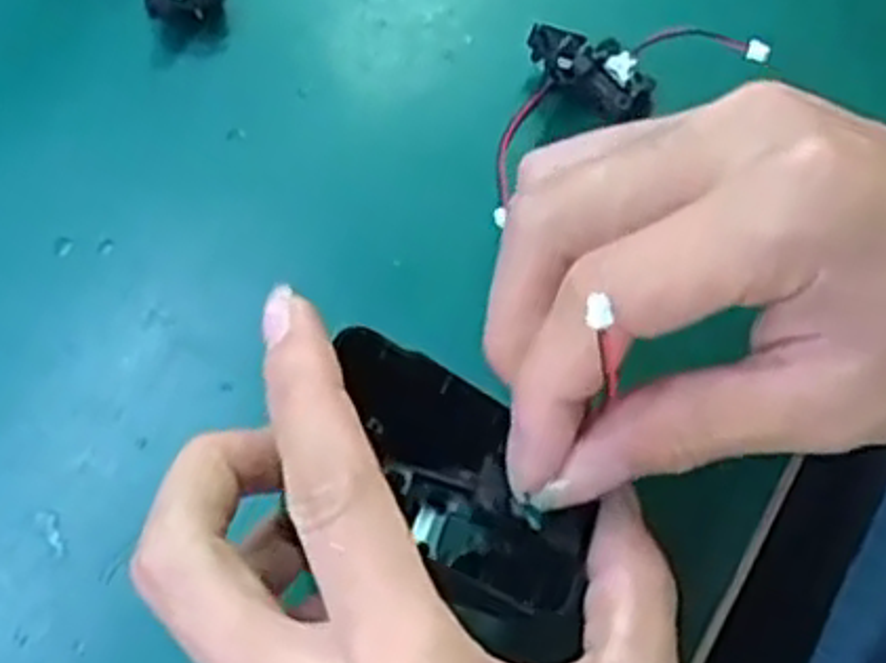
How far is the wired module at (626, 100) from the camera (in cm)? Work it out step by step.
Edges: (493, 220), (771, 48)
Actual size: about 9.6 cm
Size in the image = sqrt((771 - 493)^2 + (220 - 48)^2) = 327 px
Focal length: about 1180 px
Depth = focal length * actual size / size in the image = 1180 * 9.6 / 327 = 34.6 cm
